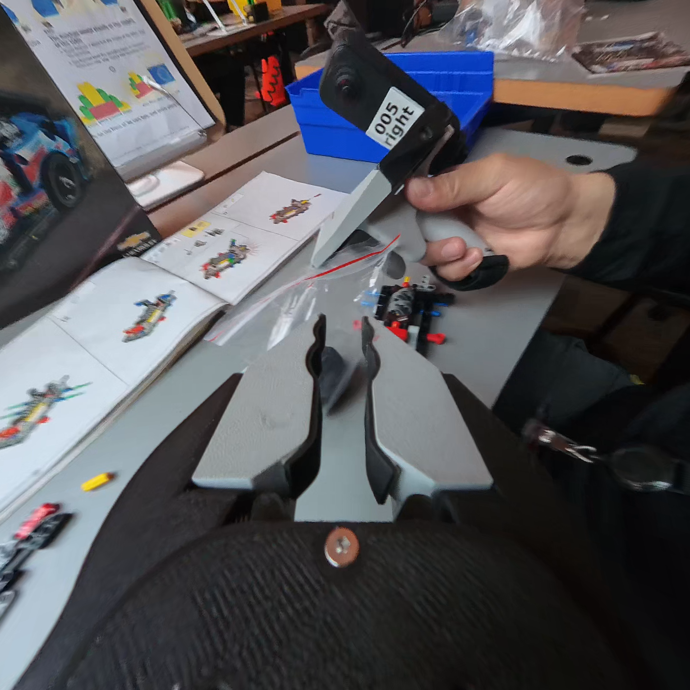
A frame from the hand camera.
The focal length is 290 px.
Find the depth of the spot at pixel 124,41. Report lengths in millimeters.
Close to 417 millimeters.
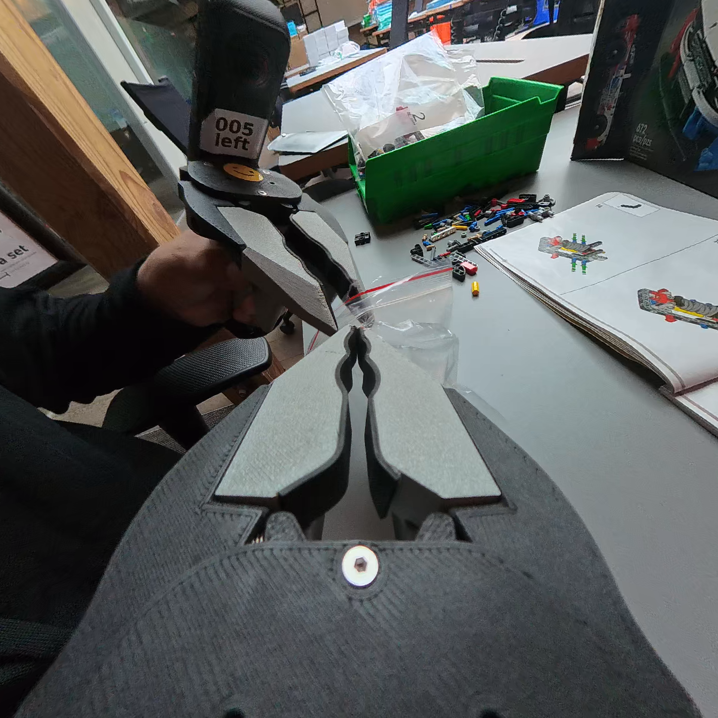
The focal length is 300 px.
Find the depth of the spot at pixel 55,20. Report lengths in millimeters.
Close to 2846 millimeters.
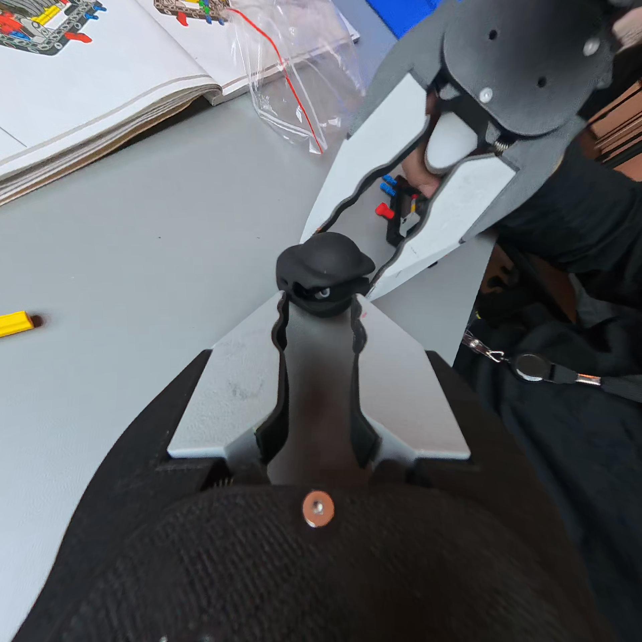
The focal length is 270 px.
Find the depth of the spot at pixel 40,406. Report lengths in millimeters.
Close to 104 millimeters.
